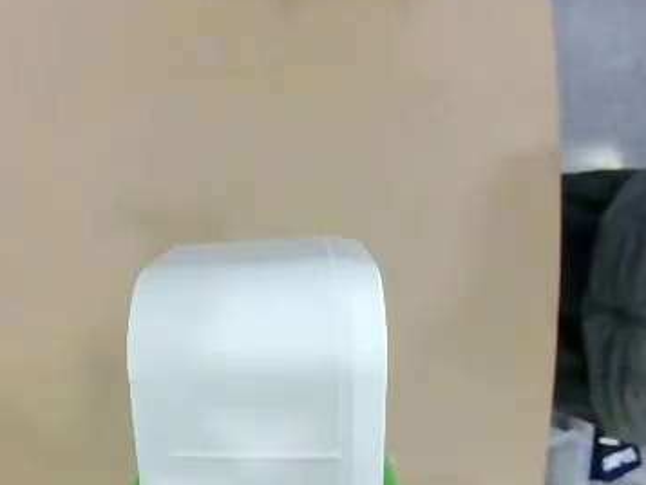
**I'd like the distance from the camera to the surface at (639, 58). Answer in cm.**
around 179.8 cm

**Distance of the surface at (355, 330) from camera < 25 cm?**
yes

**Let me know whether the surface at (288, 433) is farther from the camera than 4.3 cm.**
yes

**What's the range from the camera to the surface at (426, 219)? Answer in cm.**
around 58.5 cm

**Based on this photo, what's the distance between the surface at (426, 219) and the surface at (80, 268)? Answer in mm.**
around 298 mm

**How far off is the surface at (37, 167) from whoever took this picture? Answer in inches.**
around 19.0 in

